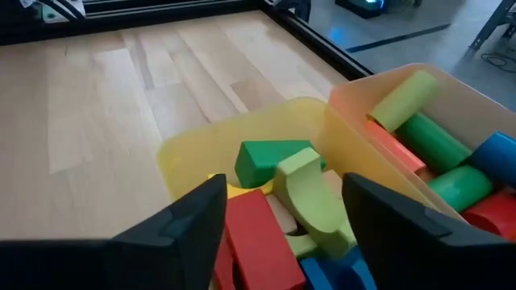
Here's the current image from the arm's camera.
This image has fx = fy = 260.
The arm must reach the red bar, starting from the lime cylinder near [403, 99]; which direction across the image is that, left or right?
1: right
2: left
2: left
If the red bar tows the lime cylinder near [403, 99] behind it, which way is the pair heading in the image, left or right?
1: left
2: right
1: left
